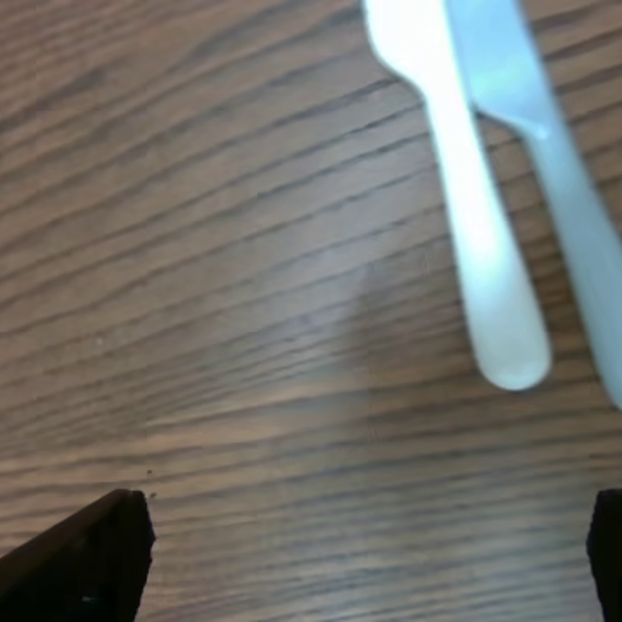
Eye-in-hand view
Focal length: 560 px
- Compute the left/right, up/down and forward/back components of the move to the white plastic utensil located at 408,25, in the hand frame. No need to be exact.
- 0.01 meters to the right; 0.08 meters up; 0.11 meters forward
